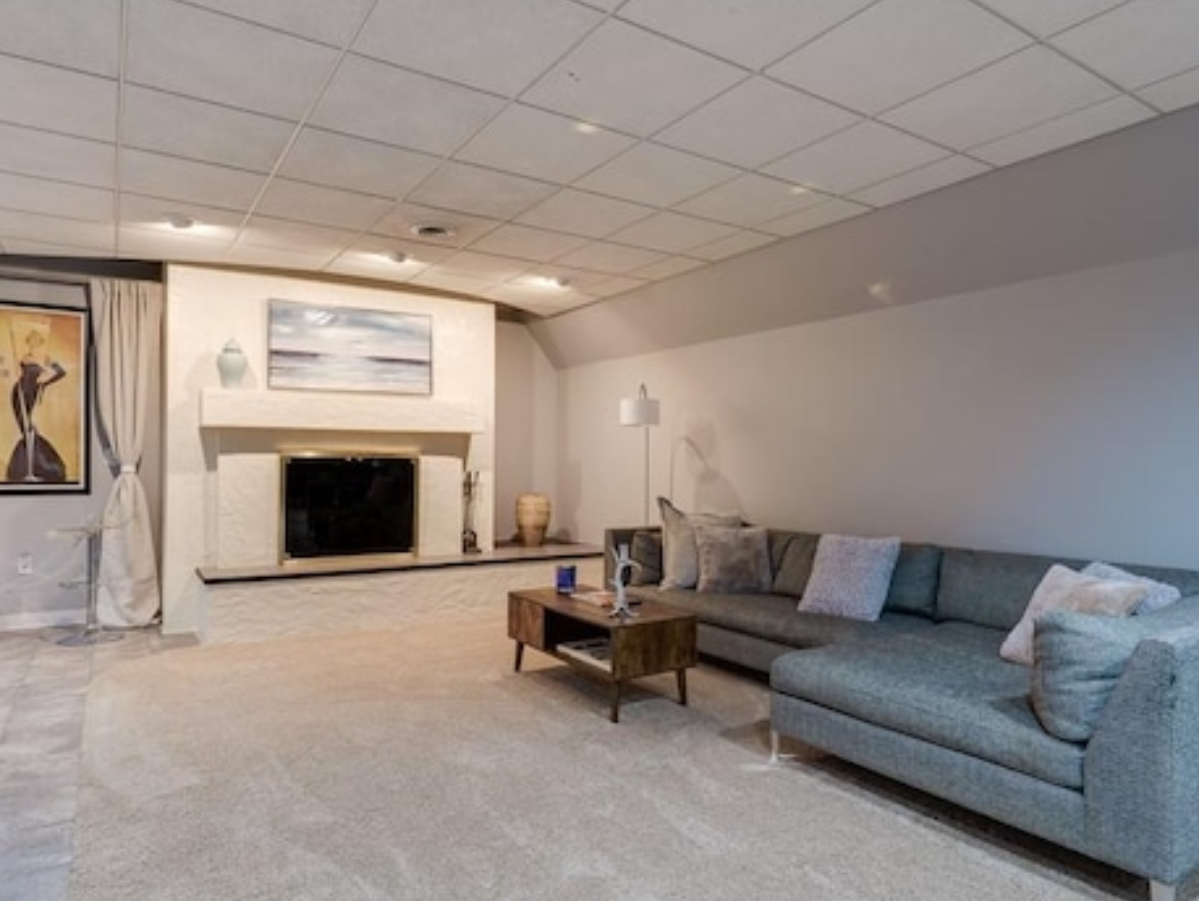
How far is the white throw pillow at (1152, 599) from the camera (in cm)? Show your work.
Opposite edges: (1081, 571), (1175, 603)
Physical size: about 37.7 cm
Size in pixels = sqrt((1175 - 1081)^2 + (603 - 571)^2) = 99 px
Focal length: about 770 px
Depth = focal length * physical size / size in pixels = 770 * 37.7 / 99 = 293.2 cm
